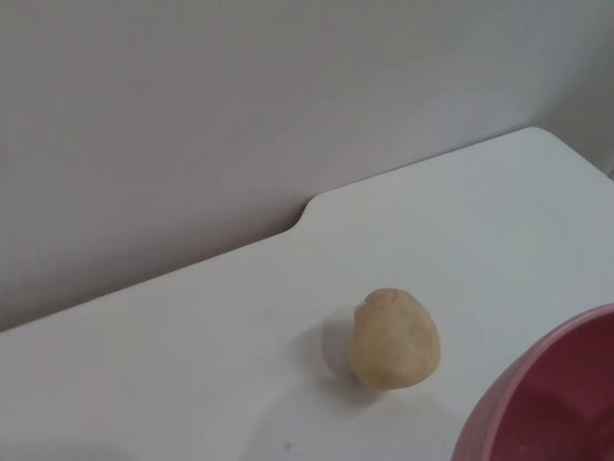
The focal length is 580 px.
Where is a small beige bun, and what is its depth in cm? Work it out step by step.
Location: (395, 338)
Edge pixels: (394, 288), (394, 389)
Apparent size = 389 - 288 = 101 px
Real size ≈ 6.0 cm
Distance = focal length × real size / apparent size = 580 × 6.0 / 101 = 34.5 cm
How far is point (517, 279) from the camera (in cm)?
49.3
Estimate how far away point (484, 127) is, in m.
0.624
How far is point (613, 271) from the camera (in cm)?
54.4
